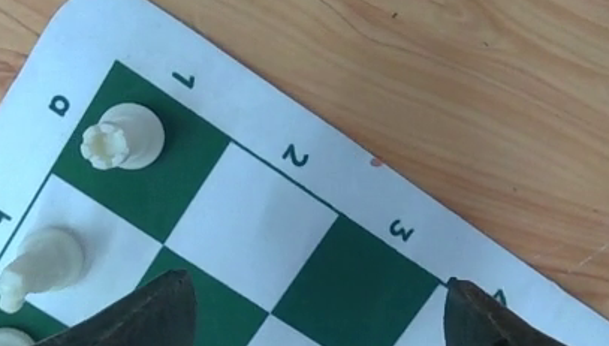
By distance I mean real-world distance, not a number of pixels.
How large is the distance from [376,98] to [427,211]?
3.6 centimetres

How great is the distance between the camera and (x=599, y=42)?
17.8 cm

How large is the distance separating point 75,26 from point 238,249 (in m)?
0.07

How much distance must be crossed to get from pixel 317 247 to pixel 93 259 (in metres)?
0.07

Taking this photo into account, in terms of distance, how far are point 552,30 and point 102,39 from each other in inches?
4.86

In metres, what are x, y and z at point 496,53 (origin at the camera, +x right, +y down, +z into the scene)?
(0.054, -0.033, 0.179)

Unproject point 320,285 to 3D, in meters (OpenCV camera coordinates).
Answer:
(0.005, 0.033, 0.189)

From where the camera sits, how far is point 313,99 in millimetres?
181

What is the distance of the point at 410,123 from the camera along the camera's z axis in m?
0.18

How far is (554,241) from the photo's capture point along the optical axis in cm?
18.7

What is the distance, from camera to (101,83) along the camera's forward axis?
180 millimetres

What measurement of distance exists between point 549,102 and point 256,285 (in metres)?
0.10

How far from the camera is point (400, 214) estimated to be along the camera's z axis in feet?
0.61

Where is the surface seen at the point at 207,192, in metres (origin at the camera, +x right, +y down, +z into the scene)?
(-0.027, 0.006, 0.185)

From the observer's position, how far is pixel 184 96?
0.591 ft

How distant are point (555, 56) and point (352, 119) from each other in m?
0.06

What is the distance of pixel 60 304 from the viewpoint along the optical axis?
0.19 metres

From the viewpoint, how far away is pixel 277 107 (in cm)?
18.0
